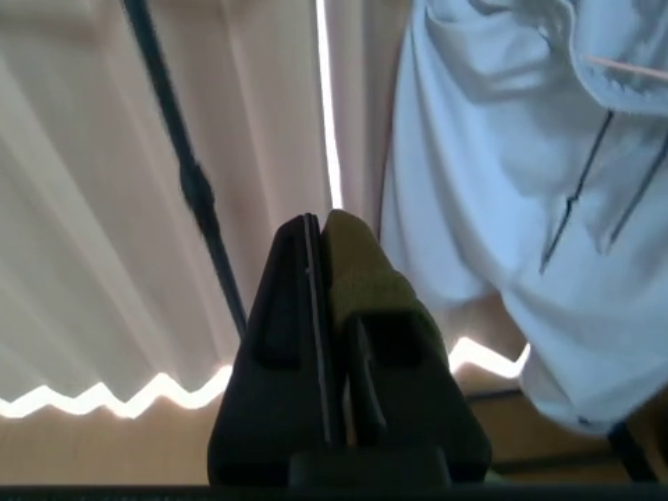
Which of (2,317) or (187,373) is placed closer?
(2,317)

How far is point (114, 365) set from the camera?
1182 millimetres

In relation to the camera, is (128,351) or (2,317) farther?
(128,351)

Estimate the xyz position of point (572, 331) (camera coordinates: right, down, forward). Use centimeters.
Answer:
(31.1, 10.7, 63.8)

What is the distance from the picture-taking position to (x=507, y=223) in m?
0.639

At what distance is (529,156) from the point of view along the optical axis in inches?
23.30

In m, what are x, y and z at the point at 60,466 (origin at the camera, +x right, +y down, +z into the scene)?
(-0.750, 0.595, 1.175)

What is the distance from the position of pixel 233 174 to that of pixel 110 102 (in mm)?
219

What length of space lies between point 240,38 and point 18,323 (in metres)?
0.832

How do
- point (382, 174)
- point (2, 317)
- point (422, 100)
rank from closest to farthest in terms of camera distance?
1. point (422, 100)
2. point (382, 174)
3. point (2, 317)

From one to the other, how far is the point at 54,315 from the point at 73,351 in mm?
145

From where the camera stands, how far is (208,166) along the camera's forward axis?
71.9 centimetres

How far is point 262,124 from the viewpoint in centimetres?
71.6

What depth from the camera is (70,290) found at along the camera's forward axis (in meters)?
0.946

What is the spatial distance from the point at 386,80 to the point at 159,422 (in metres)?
1.103

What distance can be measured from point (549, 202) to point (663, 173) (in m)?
0.124

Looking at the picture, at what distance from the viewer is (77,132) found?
63.0 cm

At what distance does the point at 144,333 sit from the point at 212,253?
0.625 m

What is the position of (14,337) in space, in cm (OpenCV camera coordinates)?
(-77.2, 21.1, 102.5)

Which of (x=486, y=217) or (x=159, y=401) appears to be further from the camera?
(x=159, y=401)

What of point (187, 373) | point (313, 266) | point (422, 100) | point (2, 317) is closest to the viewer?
point (313, 266)

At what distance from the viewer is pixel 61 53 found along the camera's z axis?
1.845 feet

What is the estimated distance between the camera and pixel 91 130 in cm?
64.2
